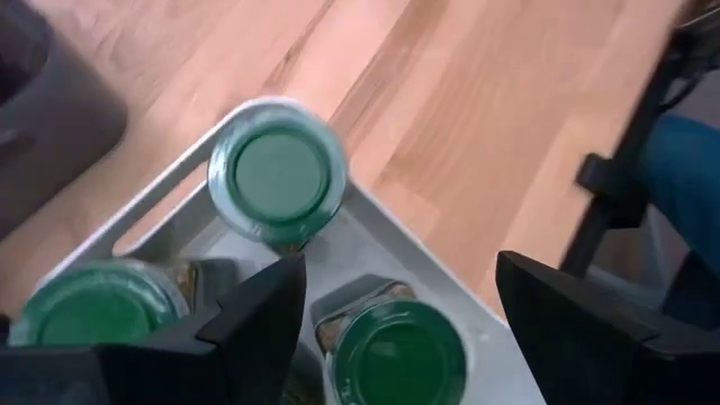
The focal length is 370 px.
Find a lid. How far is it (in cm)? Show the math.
Pixel: (398, 359)
Opposite edges: (335, 352), (464, 352)
Apparent size = 464 - 335 = 129 px
Real size ~ 4.7 cm
Depth = focal length * real size / apparent size = 370 * 4.7 / 129 = 13.5 cm
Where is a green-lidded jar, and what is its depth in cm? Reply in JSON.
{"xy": [110, 302], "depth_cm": 10.6}
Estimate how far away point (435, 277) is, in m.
0.23
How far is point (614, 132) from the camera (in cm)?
27.4
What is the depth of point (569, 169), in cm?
26.4
